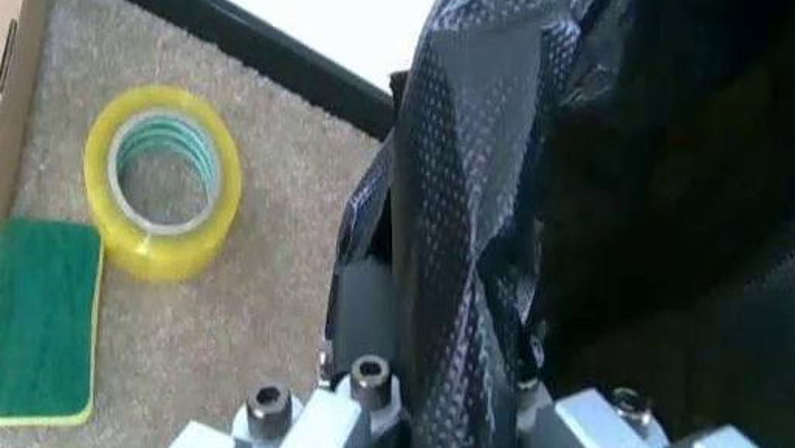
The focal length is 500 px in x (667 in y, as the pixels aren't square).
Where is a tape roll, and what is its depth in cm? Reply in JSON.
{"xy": [143, 118], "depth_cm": 41.6}
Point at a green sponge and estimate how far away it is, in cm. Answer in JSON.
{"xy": [36, 372], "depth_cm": 34.9}
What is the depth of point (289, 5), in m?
0.46
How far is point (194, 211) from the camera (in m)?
0.46
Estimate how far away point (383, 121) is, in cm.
53.9
